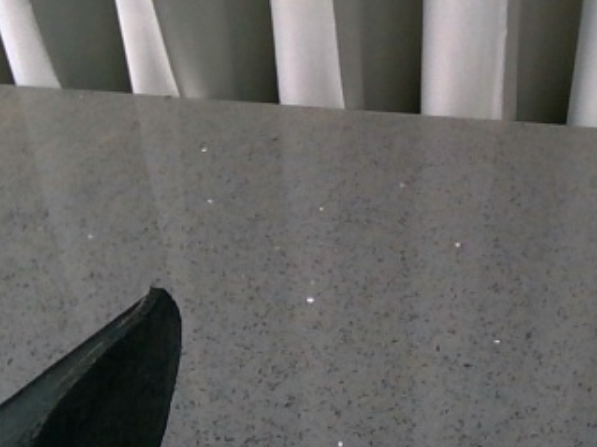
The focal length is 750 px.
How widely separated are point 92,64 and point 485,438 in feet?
1.74

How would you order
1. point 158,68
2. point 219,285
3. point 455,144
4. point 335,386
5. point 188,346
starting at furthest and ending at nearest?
1. point 158,68
2. point 455,144
3. point 219,285
4. point 188,346
5. point 335,386

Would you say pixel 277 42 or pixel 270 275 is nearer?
pixel 270 275

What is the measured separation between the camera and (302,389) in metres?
0.41

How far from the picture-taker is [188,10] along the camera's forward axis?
2.123 ft

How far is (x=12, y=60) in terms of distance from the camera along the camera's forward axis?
726 mm

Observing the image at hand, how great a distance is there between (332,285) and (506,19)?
264mm

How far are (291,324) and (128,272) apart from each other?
4.77 inches

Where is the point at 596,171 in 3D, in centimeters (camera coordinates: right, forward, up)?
(23.6, 56.6, 4.1)

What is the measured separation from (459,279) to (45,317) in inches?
9.88

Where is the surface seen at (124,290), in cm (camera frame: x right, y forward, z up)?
(-10.6, 48.9, -4.1)

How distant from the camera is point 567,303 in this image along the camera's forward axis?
0.45 meters

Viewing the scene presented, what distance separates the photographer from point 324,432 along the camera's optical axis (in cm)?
38.6

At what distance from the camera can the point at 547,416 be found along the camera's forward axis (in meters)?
0.38

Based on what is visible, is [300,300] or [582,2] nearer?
[300,300]

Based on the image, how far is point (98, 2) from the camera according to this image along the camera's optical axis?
0.69 metres

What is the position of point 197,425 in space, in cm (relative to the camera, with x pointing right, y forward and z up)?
(-4.9, 39.7, -10.1)

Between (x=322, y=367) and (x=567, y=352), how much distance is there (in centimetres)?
13.8

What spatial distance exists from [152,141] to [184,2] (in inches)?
4.76

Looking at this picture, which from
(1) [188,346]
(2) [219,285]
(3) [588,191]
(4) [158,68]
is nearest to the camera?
(1) [188,346]

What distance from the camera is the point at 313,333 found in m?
0.44

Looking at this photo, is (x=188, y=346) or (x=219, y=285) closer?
(x=188, y=346)

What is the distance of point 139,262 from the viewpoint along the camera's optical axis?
0.51 meters
